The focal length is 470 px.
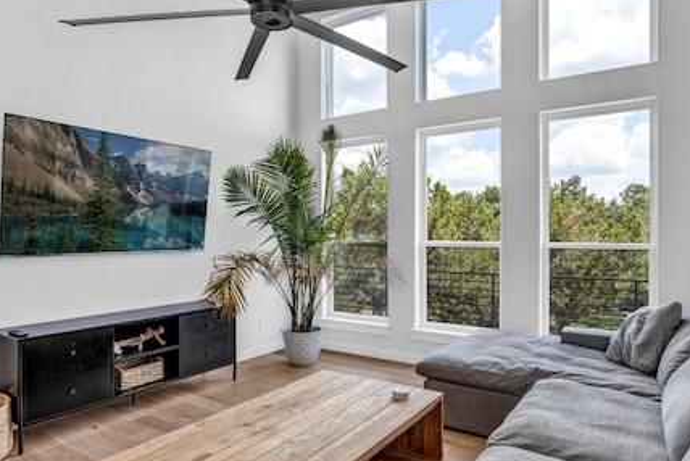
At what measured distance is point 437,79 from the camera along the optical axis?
15.3 ft

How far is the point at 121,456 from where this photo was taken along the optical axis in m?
1.84

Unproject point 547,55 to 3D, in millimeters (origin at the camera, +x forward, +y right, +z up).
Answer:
(4086, 1722, 1479)

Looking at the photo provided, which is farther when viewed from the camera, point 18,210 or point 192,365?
point 192,365

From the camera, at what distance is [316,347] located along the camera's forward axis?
4.65 metres

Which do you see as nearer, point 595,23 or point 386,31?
point 595,23

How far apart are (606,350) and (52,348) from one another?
11.9ft

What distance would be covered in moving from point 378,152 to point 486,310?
1.87m

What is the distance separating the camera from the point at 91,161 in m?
3.50

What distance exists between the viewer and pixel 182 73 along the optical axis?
4.28m

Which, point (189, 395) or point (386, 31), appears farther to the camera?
point (386, 31)

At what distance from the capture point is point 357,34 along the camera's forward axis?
17.2 feet

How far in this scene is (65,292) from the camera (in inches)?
136

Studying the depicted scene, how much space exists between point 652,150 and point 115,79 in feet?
13.8

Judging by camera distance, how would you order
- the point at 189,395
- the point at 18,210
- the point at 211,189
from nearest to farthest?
the point at 18,210, the point at 189,395, the point at 211,189

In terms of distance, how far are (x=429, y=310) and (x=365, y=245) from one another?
0.95 metres

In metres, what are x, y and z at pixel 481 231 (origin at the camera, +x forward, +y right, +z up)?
(4.41, 1.27, -0.01)

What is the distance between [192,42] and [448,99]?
2.40m

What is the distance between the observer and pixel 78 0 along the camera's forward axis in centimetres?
355

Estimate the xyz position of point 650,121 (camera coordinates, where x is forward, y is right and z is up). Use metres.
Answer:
(3.66, 2.34, 0.83)

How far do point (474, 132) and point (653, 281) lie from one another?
6.39 ft

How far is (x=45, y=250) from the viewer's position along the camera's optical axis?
10.8 ft

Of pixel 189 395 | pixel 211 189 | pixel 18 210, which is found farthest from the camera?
pixel 211 189
